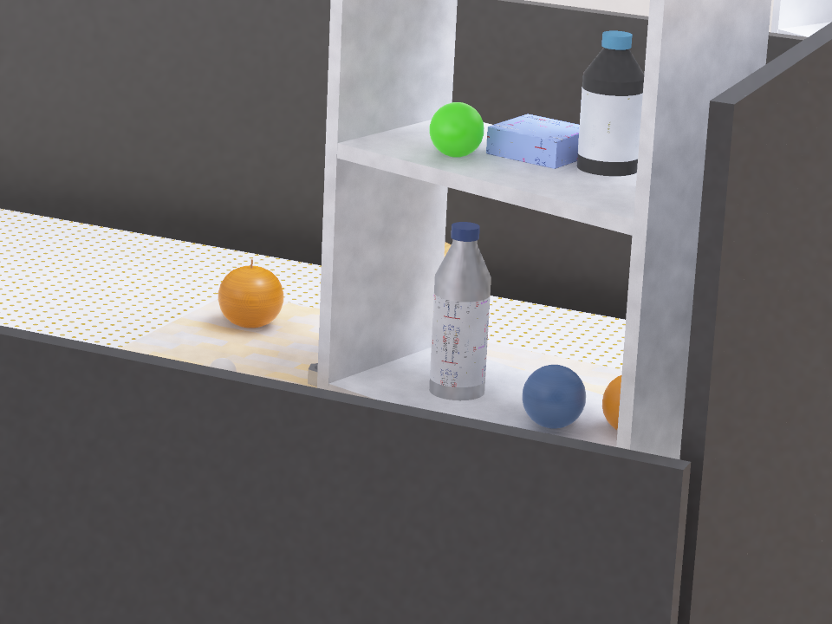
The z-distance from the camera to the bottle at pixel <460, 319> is 2.69 m.
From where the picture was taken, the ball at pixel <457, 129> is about 2.60 m away.
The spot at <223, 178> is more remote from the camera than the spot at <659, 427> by 0.78 m.
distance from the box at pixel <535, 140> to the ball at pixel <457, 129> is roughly 0.08 m
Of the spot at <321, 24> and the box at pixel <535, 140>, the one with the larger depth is the spot at <321, 24>.
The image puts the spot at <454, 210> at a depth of 3.20 m.
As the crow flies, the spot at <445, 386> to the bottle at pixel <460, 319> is 0.08 m.
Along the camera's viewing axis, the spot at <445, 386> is 2.72 m out.
